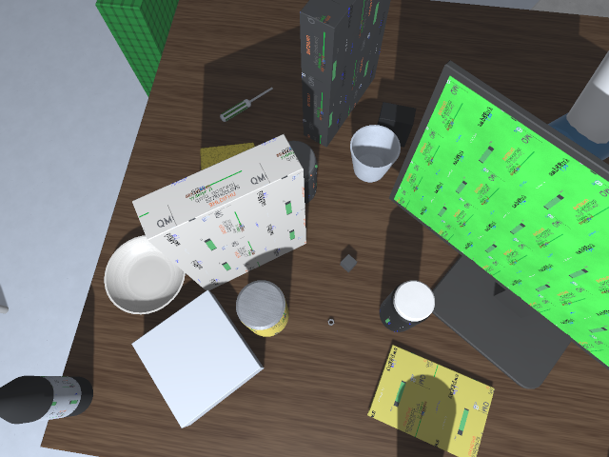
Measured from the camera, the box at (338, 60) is 64.4 centimetres away.
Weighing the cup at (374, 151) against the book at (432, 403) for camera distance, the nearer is the book.
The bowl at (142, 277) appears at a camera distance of 76.7 centimetres.
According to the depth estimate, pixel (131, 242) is 76.8 centimetres from the camera.
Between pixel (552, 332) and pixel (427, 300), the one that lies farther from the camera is pixel (552, 332).
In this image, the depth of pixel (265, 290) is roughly 64.9 centimetres.
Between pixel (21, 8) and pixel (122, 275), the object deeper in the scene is pixel (21, 8).
